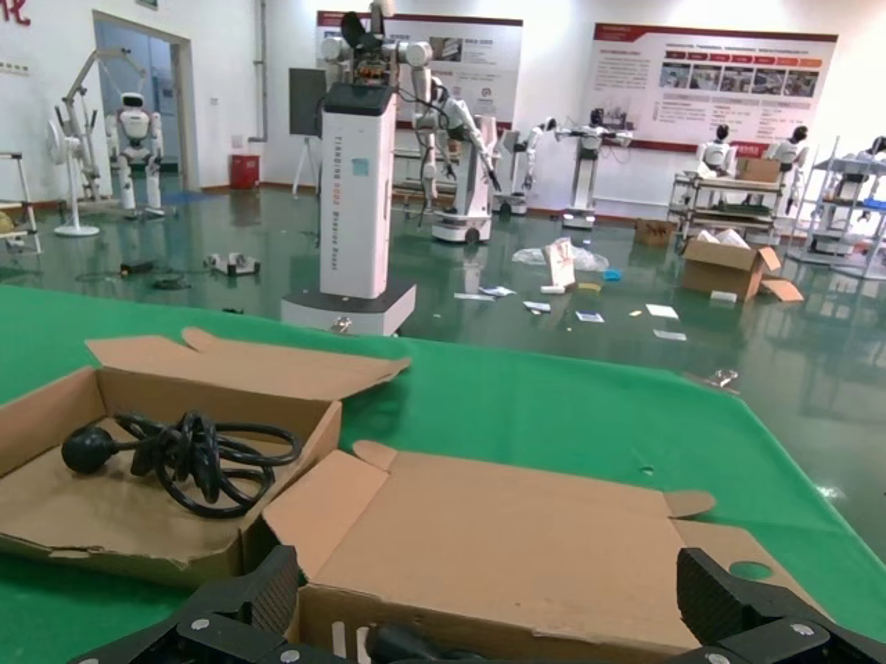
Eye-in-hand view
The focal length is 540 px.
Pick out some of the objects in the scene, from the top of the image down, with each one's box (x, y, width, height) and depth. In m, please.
- white humanoid robot: [281, 0, 155, 335]; 2.514 m
- wall poster: [316, 11, 207, 116]; 6.610 m
- wall poster: [588, 24, 250, 132]; 6.349 m
- white humanoid robot: [419, 77, 82, 166]; 5.738 m
- white humanoid robot: [107, 93, 58, 124]; 5.344 m
- white humanoid robot: [555, 108, 78, 122]; 6.765 m
- white humanoid robot: [493, 118, 65, 98]; 6.814 m
- white standing fan: [47, 122, 53, 115]; 4.752 m
- white humanoid robot: [696, 124, 40, 84]; 5.775 m
- white humanoid robot: [764, 126, 44, 88]; 5.484 m
- metal cart: [786, 140, 100, 141]; 5.602 m
- metal cart: [0, 152, 42, 103]; 4.155 m
- red box: [230, 155, 30, 35]; 6.814 m
- metal cart: [669, 172, 115, 74]; 5.966 m
- open cardboard box: [681, 239, 122, 63]; 4.514 m
- clear plastic bag: [512, 246, 97, 27]; 4.880 m
- open cardboard box: [0, 329, 408, 258]; 0.391 m
- coiled black cable: [61, 411, 241, 108]; 0.453 m
- black rounded object: [61, 425, 57, 49]; 0.429 m
- open cardboard box: [263, 441, 541, 223]; 0.338 m

